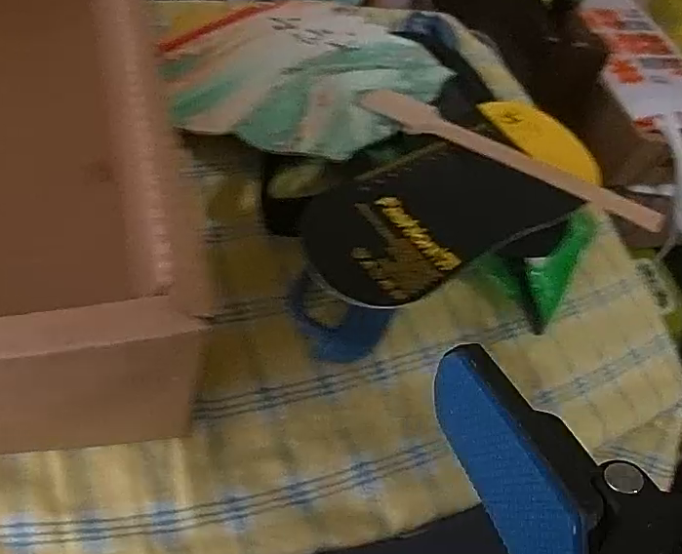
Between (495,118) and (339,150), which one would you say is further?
(495,118)

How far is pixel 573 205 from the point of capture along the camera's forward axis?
29.8 centimetres

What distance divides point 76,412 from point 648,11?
1.278 m

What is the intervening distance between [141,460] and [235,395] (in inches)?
2.07

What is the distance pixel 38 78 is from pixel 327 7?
0.224m

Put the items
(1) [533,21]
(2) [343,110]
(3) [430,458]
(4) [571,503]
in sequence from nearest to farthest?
(4) [571,503] → (3) [430,458] → (2) [343,110] → (1) [533,21]

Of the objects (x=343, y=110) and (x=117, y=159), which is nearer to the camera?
(x=117, y=159)

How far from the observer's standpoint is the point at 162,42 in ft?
1.269

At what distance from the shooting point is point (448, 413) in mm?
115

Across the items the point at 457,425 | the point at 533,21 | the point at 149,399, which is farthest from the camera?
the point at 533,21

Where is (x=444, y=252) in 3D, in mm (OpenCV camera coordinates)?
(48, -10, 276)

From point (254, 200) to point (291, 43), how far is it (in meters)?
0.130

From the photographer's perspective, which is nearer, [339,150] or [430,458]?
[430,458]

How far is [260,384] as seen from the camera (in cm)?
27.5

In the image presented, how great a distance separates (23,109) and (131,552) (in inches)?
10.30

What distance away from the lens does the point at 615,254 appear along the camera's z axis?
40.5 cm

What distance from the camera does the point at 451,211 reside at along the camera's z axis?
29.4 centimetres

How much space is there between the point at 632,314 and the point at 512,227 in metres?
0.150

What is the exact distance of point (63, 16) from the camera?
14.60 inches

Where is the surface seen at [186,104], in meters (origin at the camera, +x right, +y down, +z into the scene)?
(-0.090, -0.102, 0.336)

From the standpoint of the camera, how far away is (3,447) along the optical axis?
20.5cm

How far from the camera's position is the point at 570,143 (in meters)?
0.364

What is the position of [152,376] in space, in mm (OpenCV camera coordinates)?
(-55, 31, 175)
